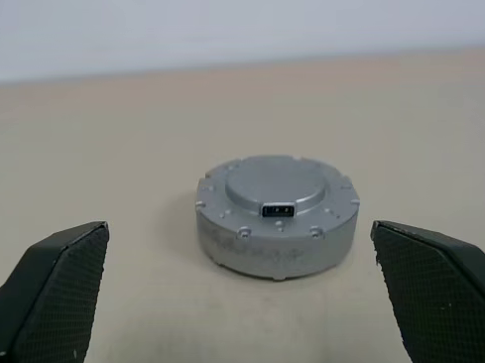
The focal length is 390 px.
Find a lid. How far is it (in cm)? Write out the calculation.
Position in the image: (276, 182)
Edges: (225, 183), (326, 185)
Size in pixels = sqrt((326 - 225)**2 + (185 - 183)**2) = 101 px
Actual size ~ 5.0 cm
Depth = focal length * actual size / size in pixels = 390 * 5.0 / 101 = 19.3 cm
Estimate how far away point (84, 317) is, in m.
0.081
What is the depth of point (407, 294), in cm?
8.5
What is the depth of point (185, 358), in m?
0.156
